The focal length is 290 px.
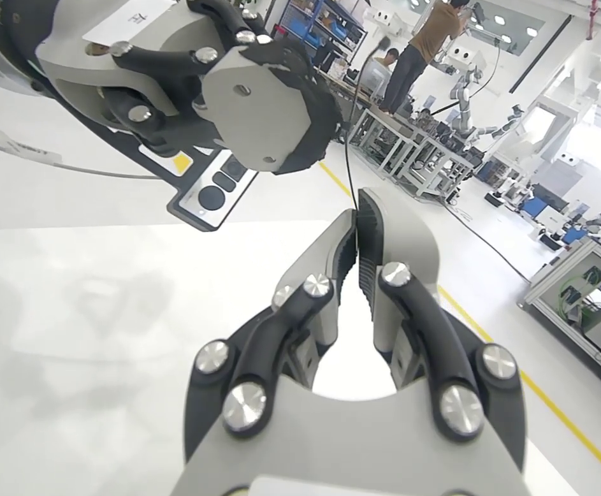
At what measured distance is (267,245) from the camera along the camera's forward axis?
48.3 cm

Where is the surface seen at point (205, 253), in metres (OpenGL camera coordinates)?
(-0.119, -0.002, -0.413)

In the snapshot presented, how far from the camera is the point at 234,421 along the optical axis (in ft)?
0.197

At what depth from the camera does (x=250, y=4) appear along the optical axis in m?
4.234

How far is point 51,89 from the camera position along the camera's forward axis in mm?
167

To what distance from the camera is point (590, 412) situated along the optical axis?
1.839 metres

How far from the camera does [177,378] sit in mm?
295

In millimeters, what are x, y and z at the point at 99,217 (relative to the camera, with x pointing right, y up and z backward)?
(-741, 135, -1253)

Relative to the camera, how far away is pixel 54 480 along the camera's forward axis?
9.00 inches

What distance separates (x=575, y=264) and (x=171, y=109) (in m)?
3.378

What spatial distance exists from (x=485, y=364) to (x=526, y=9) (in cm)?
758.7

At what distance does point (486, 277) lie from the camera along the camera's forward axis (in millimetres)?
2761

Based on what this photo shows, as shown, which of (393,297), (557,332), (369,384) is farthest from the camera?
(557,332)

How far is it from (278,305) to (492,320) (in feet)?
8.656

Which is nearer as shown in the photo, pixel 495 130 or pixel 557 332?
pixel 557 332

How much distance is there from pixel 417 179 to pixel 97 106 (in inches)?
166.13

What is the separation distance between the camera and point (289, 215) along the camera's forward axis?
1.940 m

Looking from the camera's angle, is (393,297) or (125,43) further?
(125,43)

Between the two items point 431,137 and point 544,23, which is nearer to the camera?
point 431,137

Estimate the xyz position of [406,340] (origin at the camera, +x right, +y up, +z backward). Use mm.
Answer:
(30, -25, -79)

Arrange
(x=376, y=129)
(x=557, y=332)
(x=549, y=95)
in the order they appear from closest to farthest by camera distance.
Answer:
(x=557, y=332) → (x=376, y=129) → (x=549, y=95)

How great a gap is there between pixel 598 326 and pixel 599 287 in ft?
1.208

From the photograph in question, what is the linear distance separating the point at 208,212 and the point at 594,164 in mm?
7381
